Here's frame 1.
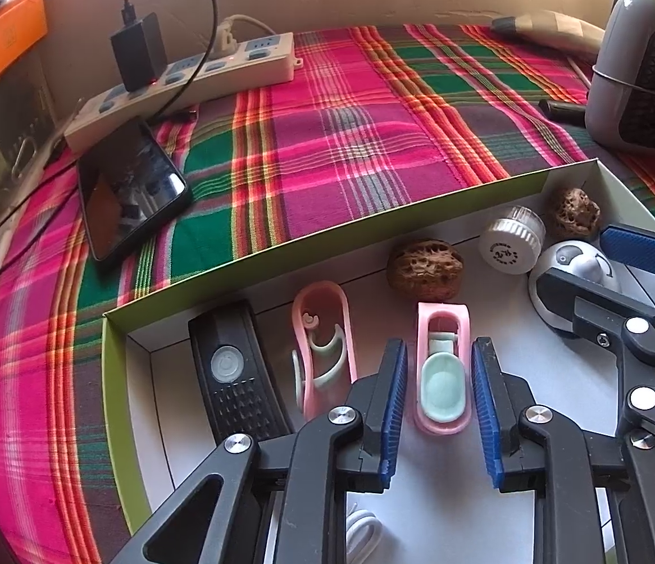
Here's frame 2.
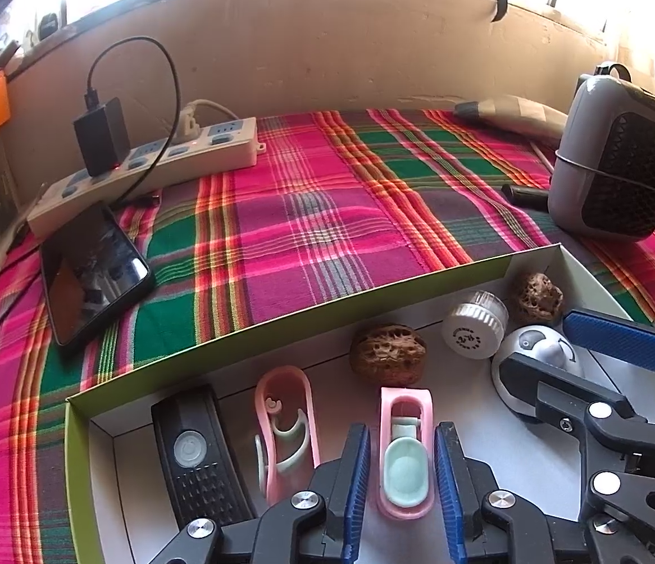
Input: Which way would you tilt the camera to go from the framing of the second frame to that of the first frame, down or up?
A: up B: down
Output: B: down
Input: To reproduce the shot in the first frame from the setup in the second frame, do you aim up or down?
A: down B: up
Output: A: down
